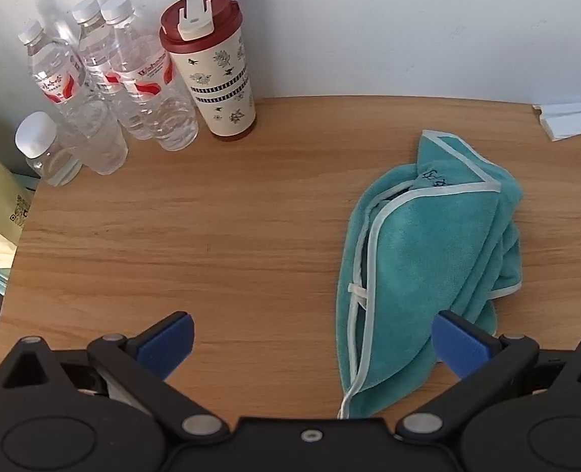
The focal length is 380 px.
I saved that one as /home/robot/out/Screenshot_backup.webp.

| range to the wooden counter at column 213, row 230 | 17 inches |
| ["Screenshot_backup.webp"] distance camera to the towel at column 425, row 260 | 13 inches |
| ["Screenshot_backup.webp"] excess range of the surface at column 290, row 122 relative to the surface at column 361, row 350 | 5 inches |
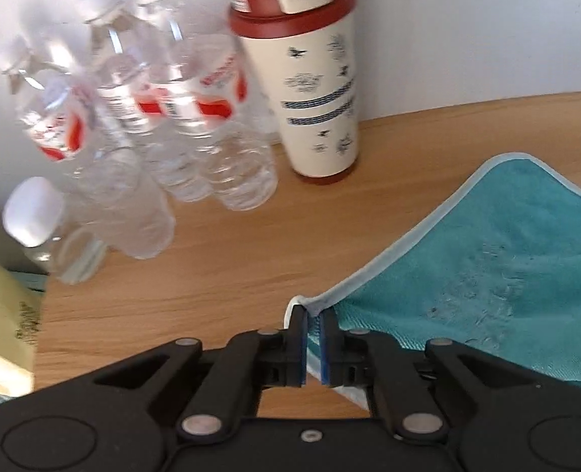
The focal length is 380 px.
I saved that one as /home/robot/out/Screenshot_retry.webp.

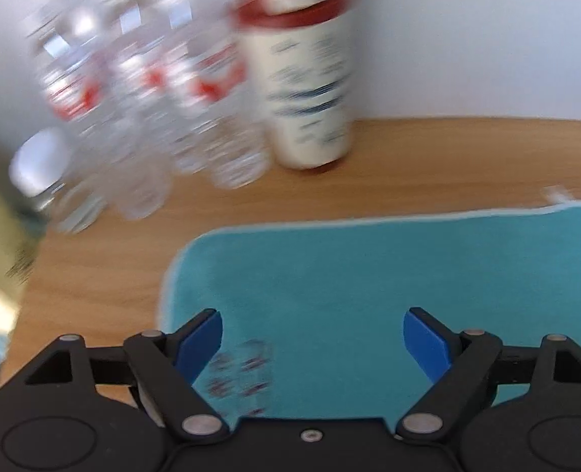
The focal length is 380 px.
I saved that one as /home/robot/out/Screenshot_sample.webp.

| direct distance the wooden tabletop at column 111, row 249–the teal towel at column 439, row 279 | 13 inches |
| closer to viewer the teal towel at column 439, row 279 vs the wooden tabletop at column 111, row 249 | the teal towel |
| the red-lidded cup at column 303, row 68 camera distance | 11 inches |
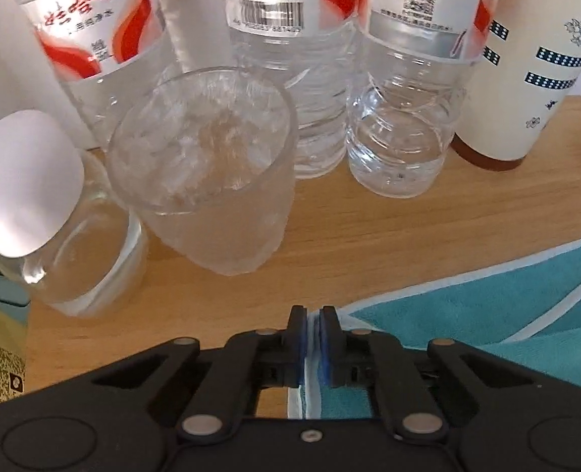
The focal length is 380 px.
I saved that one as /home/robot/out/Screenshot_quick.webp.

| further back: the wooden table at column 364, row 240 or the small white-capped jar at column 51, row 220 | the wooden table |
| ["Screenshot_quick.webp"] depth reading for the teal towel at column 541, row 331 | 7 inches |
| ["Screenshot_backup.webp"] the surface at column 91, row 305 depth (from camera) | 17 inches |
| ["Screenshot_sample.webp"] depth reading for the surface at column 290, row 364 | 11 inches |
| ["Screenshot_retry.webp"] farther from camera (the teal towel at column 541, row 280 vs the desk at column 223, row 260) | the desk |
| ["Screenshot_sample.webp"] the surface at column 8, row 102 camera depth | 15 inches |
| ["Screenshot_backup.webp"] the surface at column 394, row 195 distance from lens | 16 inches |
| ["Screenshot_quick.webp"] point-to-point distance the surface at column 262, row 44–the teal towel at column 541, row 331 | 8 inches |
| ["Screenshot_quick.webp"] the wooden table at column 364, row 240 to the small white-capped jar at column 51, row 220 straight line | 7 inches |
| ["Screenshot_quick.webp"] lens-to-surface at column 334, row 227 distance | 9 inches |
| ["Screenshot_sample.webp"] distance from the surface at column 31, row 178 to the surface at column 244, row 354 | 11 inches |
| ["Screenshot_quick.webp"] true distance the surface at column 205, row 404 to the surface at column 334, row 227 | 7 inches |
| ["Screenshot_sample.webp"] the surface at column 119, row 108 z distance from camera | 14 inches |
